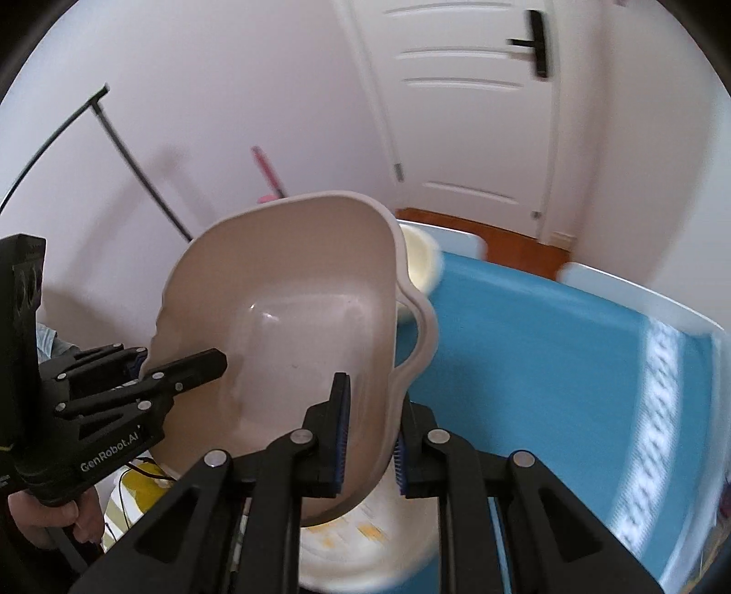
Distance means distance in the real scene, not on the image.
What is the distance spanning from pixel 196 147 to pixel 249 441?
79.0 cm

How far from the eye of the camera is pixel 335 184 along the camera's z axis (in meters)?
1.137

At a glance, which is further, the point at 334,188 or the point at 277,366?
the point at 334,188

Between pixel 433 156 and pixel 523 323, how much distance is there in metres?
1.239

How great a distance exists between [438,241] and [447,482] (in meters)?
0.319

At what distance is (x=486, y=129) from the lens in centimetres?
96.9

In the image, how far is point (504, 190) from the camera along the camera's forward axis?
1178mm

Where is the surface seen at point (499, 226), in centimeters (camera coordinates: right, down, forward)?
(72.3, -39.0, 136.8)

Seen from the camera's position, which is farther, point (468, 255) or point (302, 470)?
point (468, 255)

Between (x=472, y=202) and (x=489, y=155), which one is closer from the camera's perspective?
(x=489, y=155)

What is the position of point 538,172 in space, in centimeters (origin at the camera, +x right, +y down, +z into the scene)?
(76.9, -56.9, 99.0)

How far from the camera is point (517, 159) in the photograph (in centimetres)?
100.3

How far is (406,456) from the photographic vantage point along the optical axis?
0.229 feet

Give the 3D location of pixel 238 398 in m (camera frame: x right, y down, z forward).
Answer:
(-0.085, 0.067, 0.165)

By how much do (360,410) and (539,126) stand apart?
1.231 metres

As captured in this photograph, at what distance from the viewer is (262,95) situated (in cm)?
68.9

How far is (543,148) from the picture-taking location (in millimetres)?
883

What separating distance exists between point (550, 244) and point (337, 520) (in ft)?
4.901

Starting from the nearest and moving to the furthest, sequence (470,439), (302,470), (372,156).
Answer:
(302,470) → (470,439) → (372,156)

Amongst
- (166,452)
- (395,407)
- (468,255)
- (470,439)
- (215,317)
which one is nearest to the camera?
(395,407)

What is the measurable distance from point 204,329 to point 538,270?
1.355 m

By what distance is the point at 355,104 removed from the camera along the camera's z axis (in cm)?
103.7

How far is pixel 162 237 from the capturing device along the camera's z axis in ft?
2.006
